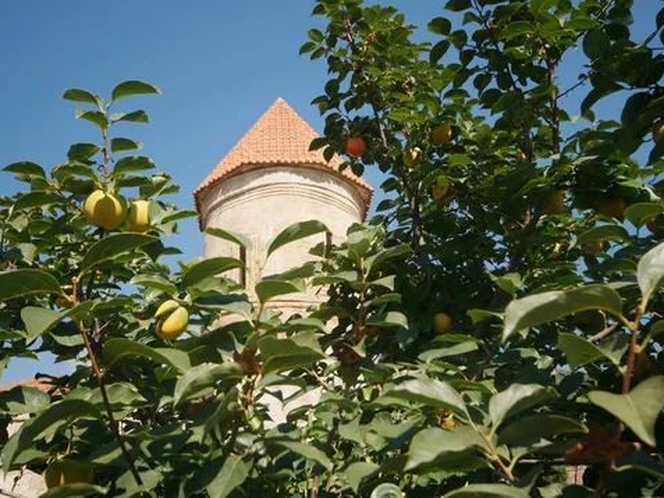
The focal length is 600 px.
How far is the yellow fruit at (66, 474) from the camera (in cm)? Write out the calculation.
Edge pixels: (44, 476), (93, 469)
Real size ≈ 11.5 cm
Apparent size = sqrt((93 - 44)^2 + (476 - 469)^2) = 49 px
Distance = focal length * real size / apparent size = 600 * 11.5 / 49 = 140.8 cm
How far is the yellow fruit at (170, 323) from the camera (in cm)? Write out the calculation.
Edge pixels: (157, 334), (188, 312)
Real size ≈ 9.4 cm
Apparent size = sqrt((188 - 157)^2 + (334 - 312)^2) = 38 px
Distance = focal length * real size / apparent size = 600 * 9.4 / 38 = 148.4 cm
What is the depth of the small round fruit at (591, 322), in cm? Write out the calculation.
Edge pixels: (573, 321), (606, 321)
Real size ≈ 10.5 cm
Apparent size = 606 - 573 = 33 px
Distance = focal length * real size / apparent size = 600 * 10.5 / 33 = 190.9 cm
